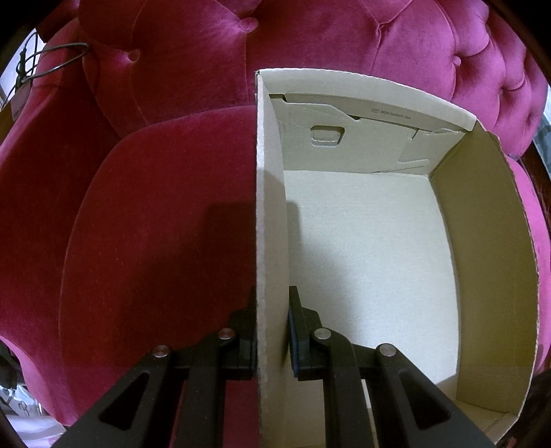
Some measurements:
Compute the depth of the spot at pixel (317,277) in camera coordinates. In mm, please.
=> 178
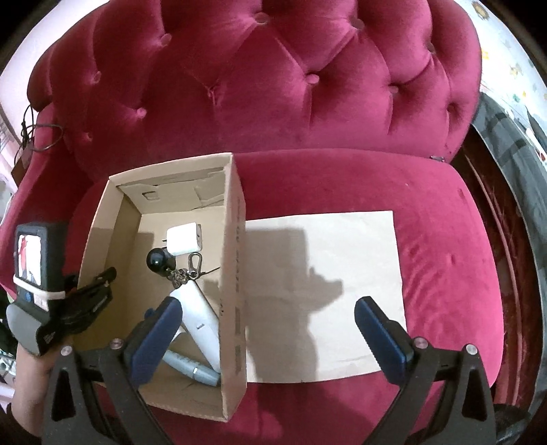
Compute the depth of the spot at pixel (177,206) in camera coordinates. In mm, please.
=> 341
